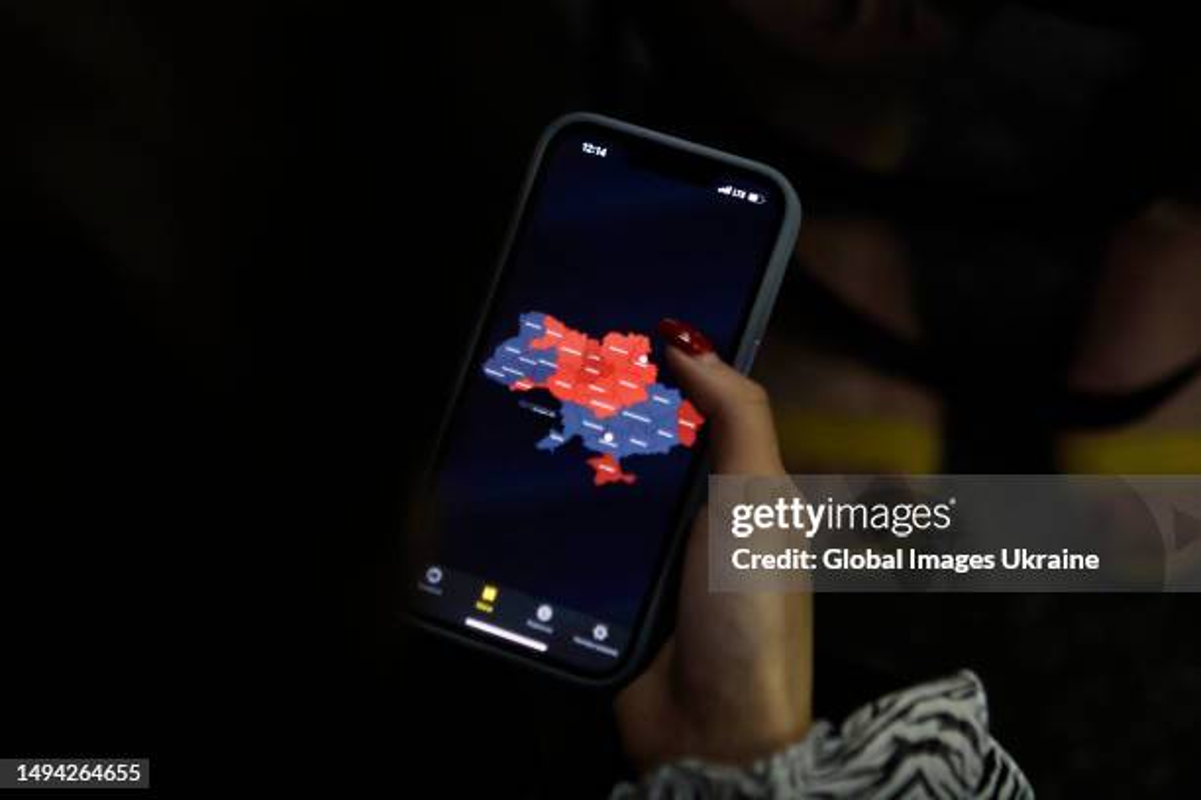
- 3D distance between the black phone case at (699, 485) and the smartphone at (593, 397): 3.7 cm
- gripper opening for the black phone case at (699, 485): 7.5 cm
- grip width for the smartphone at (593, 397): 6.7 cm
- approx. length of the smartphone at (593, 397): 14.7 cm
- the smartphone at (593, 397) z-depth: 53.4 cm
